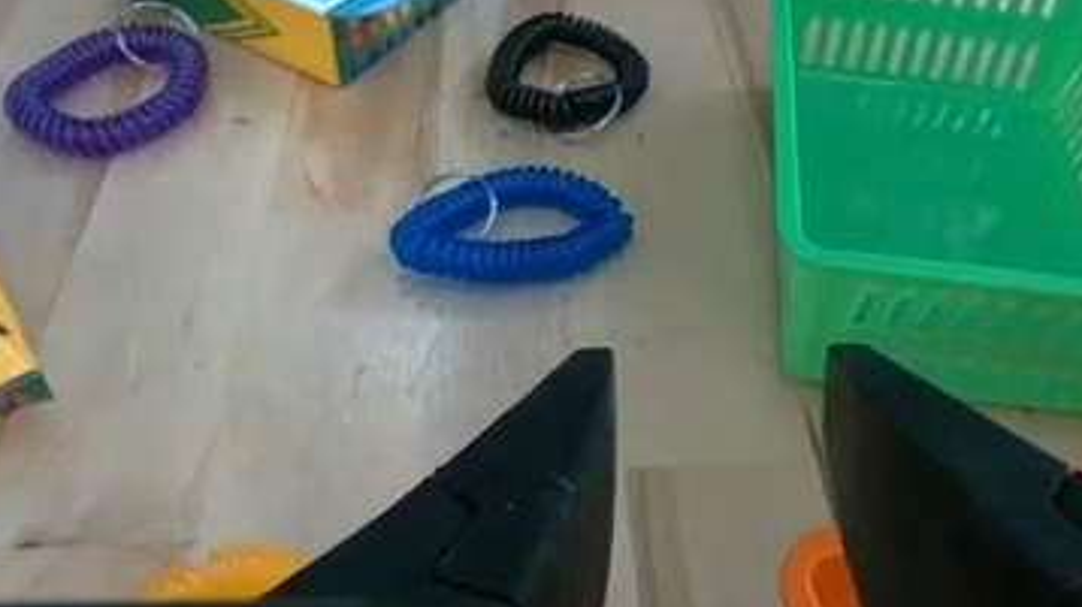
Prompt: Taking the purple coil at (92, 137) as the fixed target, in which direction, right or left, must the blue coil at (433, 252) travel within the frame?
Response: left

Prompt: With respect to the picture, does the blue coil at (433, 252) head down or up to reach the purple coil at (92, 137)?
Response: up

